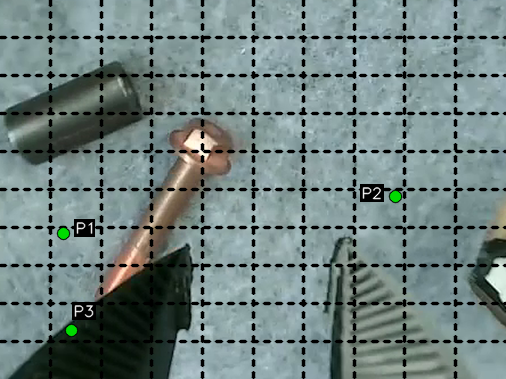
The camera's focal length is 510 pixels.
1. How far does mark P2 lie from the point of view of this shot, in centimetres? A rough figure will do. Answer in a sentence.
From the viewpoint of this photo, mark P2 is 18 centimeters away.
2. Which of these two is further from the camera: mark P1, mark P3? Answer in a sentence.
Between mark P1 and mark P3, the more distant from the lens is mark P1.
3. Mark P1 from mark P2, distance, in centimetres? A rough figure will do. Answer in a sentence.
Taking depth into account, mark P1 and mark P2 are 11 centimeters apart.
